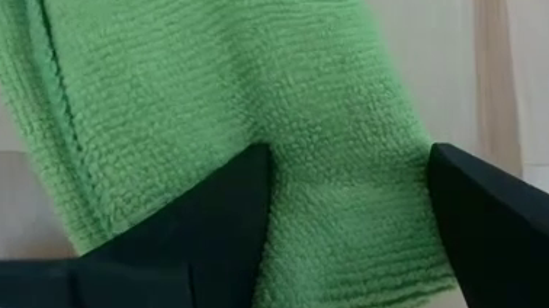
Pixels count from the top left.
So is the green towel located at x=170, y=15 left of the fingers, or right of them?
left
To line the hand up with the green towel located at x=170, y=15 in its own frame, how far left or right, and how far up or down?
4.1 cm to the left, 3.3 cm up
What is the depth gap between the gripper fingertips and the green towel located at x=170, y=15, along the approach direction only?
1.4 cm
